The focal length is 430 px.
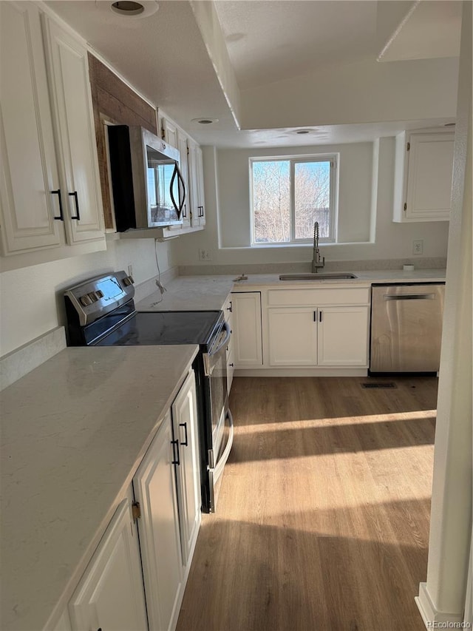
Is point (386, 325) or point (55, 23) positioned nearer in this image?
point (55, 23)

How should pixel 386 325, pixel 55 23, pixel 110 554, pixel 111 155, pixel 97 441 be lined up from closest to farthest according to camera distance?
pixel 110 554
pixel 97 441
pixel 55 23
pixel 111 155
pixel 386 325

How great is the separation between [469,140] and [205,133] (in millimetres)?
2507

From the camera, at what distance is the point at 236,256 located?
14.4ft

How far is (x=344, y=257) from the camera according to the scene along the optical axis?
432cm

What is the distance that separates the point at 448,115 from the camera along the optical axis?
3314 millimetres

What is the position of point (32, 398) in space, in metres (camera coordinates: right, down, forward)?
(-0.67, 0.27, 1.42)

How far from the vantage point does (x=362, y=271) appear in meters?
4.24

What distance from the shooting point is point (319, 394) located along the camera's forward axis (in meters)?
3.59

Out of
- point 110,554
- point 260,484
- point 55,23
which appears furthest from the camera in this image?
point 260,484

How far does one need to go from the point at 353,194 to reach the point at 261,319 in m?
1.61

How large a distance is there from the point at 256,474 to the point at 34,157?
2004 millimetres

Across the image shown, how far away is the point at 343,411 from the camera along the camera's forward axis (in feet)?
10.7

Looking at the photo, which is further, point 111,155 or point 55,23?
point 111,155

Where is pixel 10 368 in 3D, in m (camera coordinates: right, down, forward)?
(-0.80, 0.18, 1.53)

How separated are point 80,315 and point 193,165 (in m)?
2.11

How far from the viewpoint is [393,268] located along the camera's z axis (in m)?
4.26

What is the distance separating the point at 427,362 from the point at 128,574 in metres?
3.37

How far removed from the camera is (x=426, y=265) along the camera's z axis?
13.8 feet

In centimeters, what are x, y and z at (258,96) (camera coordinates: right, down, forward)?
(17, -173, 342)

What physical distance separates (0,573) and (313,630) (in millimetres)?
1288

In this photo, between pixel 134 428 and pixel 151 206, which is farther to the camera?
pixel 151 206

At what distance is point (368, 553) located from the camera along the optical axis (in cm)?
192
